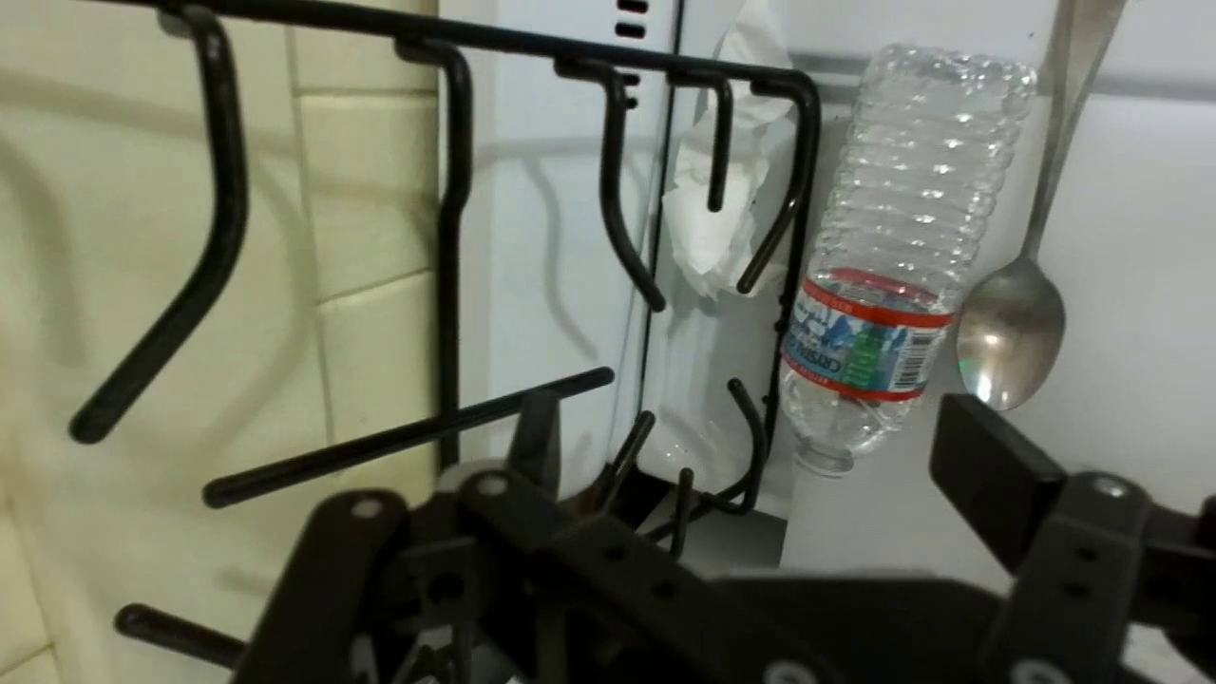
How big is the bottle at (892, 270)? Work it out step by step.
Physical span ~ 19.0 cm
Edges: (830, 475), (958, 53)
Apparent span = sqrt((958 - 830)**2 + (475 - 53)**2) = 441 px
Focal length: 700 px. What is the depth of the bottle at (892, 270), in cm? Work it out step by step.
Depth = focal length * physical span / apparent span = 700 * 19.0 / 441 = 30.2 cm
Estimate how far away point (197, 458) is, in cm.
24.5
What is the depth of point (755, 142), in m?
0.347
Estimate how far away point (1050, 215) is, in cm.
30.0
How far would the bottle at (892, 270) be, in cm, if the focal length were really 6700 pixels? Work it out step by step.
Depth = focal length * physical span / apparent span = 6700 * 19.0 / 441 = 288.7 cm
